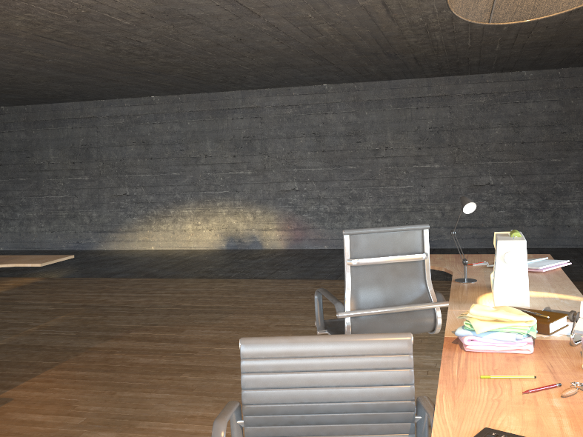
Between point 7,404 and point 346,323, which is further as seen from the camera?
point 7,404

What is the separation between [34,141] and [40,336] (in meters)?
7.09

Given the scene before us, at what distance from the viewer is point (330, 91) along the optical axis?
401 inches

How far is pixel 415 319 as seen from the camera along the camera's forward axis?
3.20 metres

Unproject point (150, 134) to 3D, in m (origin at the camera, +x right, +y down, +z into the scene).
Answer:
(-2.41, -1.43, 11.07)

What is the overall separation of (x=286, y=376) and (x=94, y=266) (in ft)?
27.2

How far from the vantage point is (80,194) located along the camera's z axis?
11524mm

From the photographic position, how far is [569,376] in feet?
6.01

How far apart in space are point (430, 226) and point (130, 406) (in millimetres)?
6902

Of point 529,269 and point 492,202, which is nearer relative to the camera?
point 529,269

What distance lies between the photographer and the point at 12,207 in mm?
11916

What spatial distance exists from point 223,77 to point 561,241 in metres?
5.39

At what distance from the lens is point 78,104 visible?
11.4 meters

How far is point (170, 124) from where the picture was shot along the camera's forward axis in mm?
10954

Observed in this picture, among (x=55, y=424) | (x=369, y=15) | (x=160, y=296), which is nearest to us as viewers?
(x=55, y=424)

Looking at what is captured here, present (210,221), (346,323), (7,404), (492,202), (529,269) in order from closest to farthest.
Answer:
(346,323) < (529,269) < (7,404) < (492,202) < (210,221)

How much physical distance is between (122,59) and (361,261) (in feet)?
15.9

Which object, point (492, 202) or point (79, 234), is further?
point (79, 234)

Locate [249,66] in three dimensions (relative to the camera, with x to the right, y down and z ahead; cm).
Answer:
(-52, -186, 785)

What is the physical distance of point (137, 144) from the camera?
1115 cm

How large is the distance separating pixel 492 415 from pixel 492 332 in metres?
0.51

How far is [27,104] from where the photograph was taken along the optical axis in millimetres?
11429

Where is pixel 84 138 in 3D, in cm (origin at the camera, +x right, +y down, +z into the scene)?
(-362, -139, 1141)
